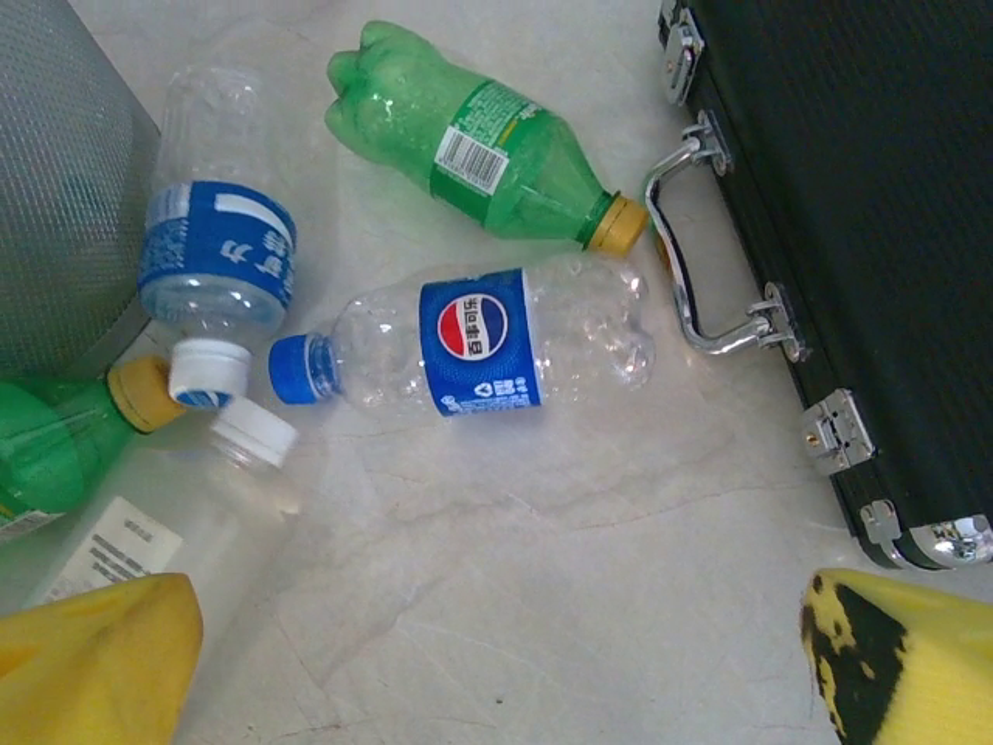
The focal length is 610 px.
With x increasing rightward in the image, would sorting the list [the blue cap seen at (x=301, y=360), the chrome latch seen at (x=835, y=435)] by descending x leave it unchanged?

No

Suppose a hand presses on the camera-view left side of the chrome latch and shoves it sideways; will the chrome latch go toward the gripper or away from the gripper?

Away from the gripper

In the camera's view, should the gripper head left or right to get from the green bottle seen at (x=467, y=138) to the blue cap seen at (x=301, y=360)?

Left

